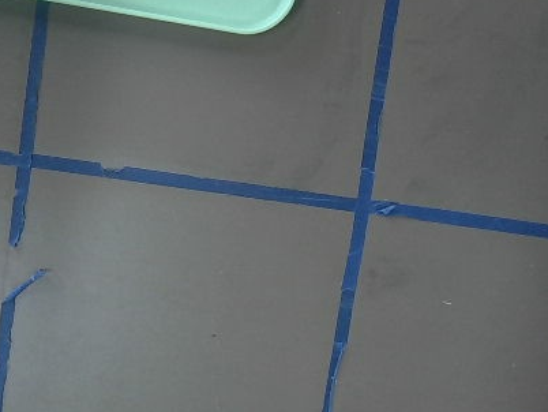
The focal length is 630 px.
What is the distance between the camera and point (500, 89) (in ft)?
1.487

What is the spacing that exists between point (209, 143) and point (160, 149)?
3.5 cm

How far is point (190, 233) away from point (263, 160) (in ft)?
0.246

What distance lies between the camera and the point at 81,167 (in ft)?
1.472

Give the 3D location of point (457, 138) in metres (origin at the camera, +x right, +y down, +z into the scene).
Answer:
(0.130, -0.048, 0.455)

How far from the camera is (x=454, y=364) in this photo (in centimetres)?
46.8

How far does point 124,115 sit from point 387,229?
205mm

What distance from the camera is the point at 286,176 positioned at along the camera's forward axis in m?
0.454

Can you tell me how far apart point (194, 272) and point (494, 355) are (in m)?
0.228

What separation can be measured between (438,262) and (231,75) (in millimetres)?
200

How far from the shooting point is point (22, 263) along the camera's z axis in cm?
45.3

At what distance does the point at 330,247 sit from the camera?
458 mm

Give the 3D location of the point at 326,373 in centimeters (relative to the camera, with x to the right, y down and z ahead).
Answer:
(3.8, 12.3, 46.5)

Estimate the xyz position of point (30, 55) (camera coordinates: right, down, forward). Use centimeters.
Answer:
(-17.1, -10.6, 44.2)

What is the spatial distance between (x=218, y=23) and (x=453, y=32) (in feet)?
0.540

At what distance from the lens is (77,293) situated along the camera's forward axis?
45.5 centimetres

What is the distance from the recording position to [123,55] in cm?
44.4

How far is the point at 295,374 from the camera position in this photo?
18.29 inches
